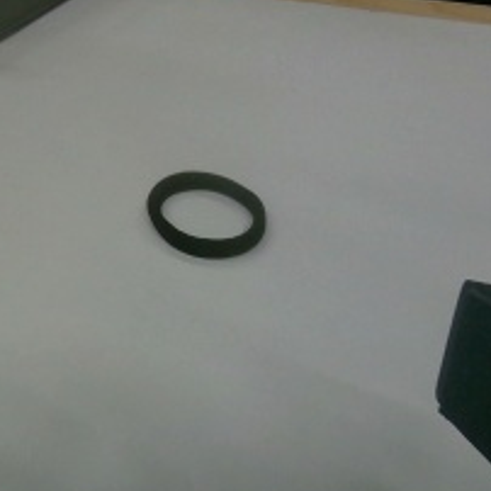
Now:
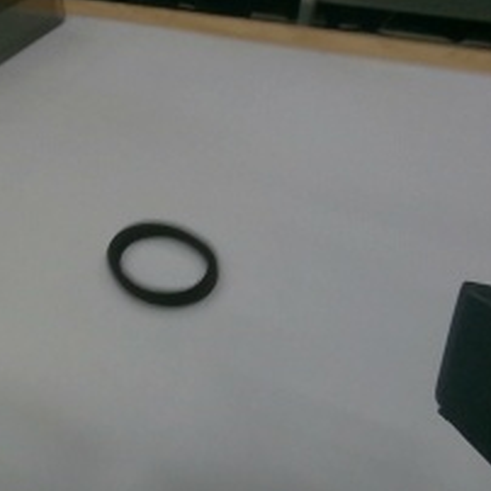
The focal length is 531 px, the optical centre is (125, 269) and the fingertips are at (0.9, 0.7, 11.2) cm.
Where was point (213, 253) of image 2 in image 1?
[259, 207]
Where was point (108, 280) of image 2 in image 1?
[146, 230]
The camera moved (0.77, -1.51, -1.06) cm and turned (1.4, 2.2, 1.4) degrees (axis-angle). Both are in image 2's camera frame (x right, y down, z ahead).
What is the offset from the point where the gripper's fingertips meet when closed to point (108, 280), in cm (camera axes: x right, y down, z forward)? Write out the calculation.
In image 1: (146, 230)
Lens distortion: small
Without the rotation = (146, 230) rotated by (-1.4, -2.2, -1.4) degrees = (125, 243)
Disparity in y = 243 − 280 = -37 px
Pixels from centre = 243 − 269 = -26 px
Depth = (focal length × move down − pixels from centre × move ahead) / disparity = (531 × (-1.51) − (-26) × (-1.06)) / (-37) = (-801.81 − 27.56) / (-37) = -829.37 / (-37) = 22.4 cm
Right of the camera = (x − centre x) × depth / focal length = (108 − 125) × 22.4 / 531 = -0.7 cm
Down from the camera = (y − centre y) × depth / focal length = (280 − 269) × 22.4 / 531 = 0.5 cm
Offset = (right, down, depth) − fingertips = (-0.7, 0.5, 22.4) − (0.9, 0.7, 11.2) = (-1.6, -0.2, 11.2) cm
Would closing now pinch that exact spot? no
